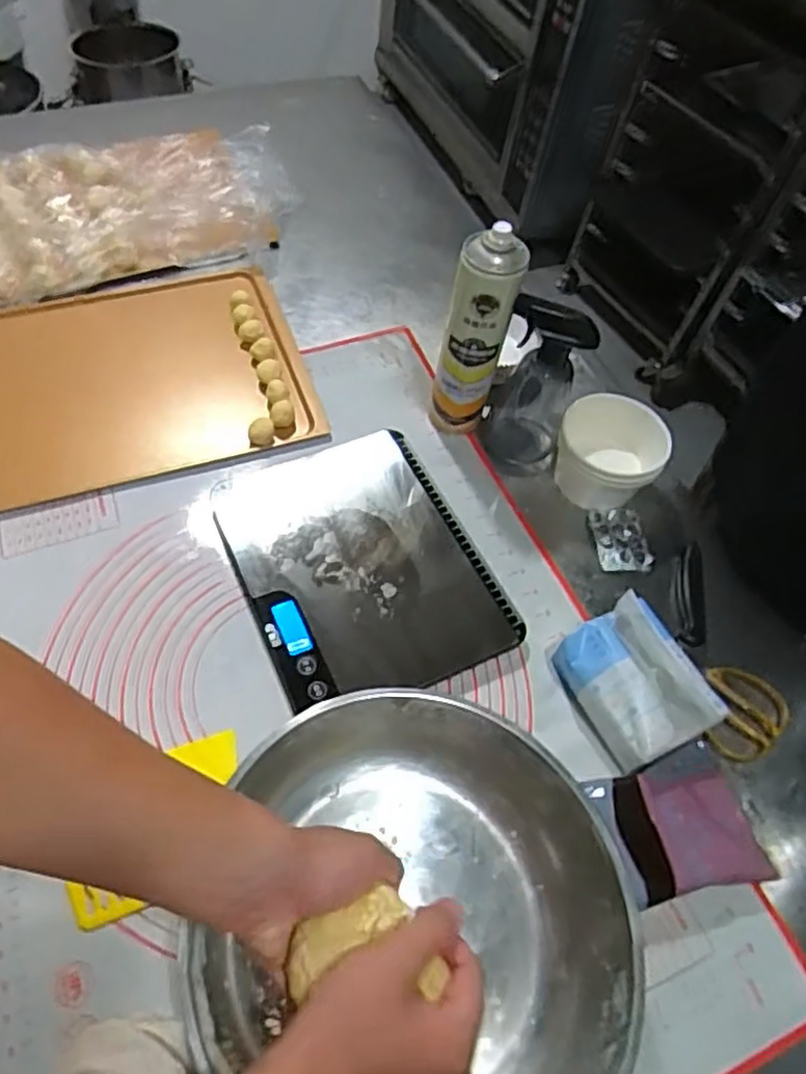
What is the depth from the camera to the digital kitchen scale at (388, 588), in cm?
73.5
